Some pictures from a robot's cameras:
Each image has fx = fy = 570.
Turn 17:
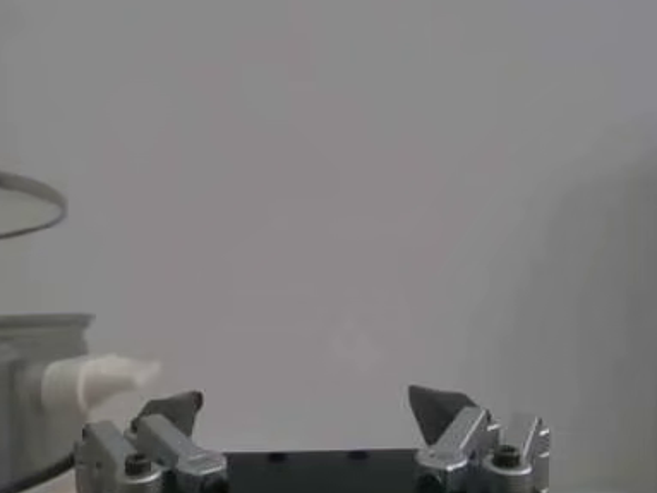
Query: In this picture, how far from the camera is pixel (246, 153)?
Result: 63.6 centimetres
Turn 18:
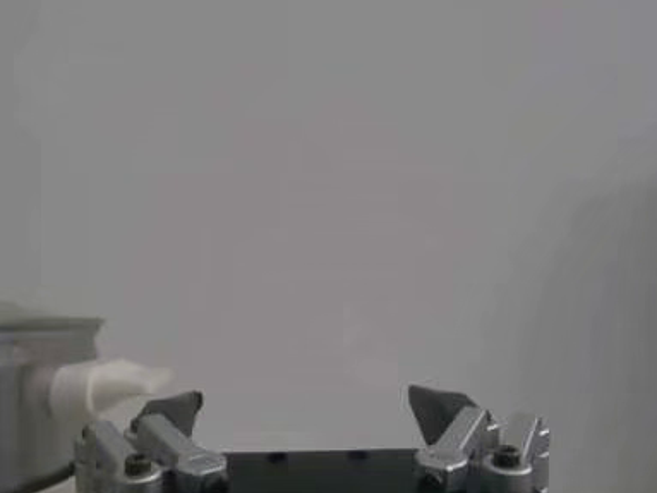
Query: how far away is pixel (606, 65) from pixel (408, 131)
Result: 24.0 centimetres
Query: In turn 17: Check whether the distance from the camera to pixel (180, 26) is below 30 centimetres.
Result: No
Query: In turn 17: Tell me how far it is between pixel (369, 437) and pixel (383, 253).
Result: 20.1 centimetres
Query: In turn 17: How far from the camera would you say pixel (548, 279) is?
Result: 64.8 centimetres
